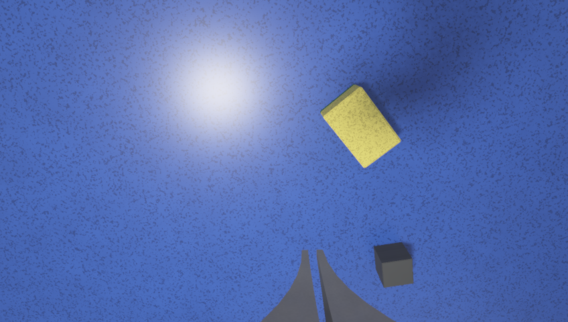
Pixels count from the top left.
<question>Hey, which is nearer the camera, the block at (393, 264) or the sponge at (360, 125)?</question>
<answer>The sponge</answer>
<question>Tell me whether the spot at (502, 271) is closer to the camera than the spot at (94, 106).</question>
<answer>No</answer>
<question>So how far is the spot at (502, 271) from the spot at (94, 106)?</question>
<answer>~63.6 cm</answer>
